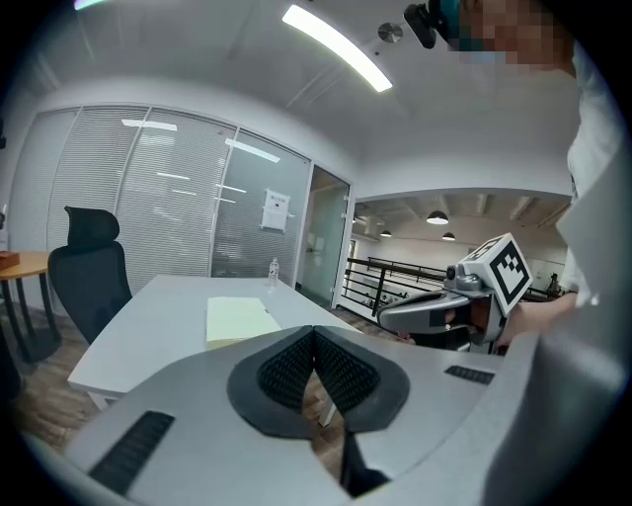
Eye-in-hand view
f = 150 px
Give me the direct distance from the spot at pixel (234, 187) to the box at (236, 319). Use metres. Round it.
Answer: 1.5 metres
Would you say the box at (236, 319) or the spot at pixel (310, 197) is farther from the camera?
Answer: The spot at pixel (310, 197)
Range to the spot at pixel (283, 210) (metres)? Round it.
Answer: 1.8 metres
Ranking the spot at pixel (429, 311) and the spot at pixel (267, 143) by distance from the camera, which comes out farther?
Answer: The spot at pixel (267, 143)
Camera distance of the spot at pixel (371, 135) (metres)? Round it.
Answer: 2.4 metres
